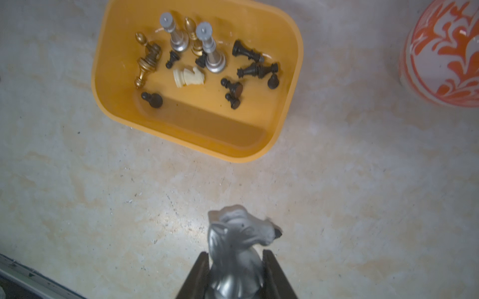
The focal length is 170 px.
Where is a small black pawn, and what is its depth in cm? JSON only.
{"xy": [235, 87], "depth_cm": 23.4}
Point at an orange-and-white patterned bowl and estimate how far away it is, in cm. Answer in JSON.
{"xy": [436, 53], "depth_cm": 20.7}
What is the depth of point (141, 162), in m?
0.28
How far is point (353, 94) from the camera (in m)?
0.23
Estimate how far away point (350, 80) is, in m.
0.23
